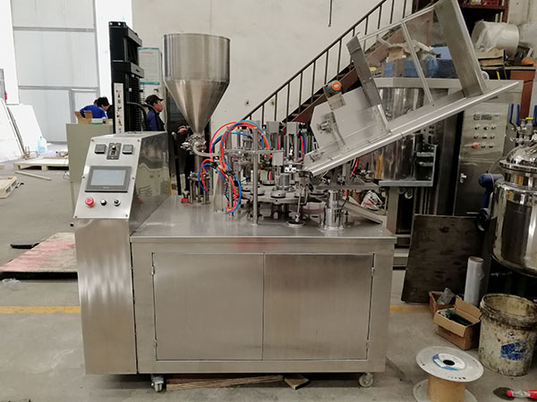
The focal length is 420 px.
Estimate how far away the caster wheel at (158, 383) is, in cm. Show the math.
Edge pixels: (157, 374), (157, 392)
True span ≈ 9.1 cm
Apparent span = 392 − 374 = 18 px
Distance = focal length × true span / apparent span = 420 × 9.1 / 18 = 212.3 cm
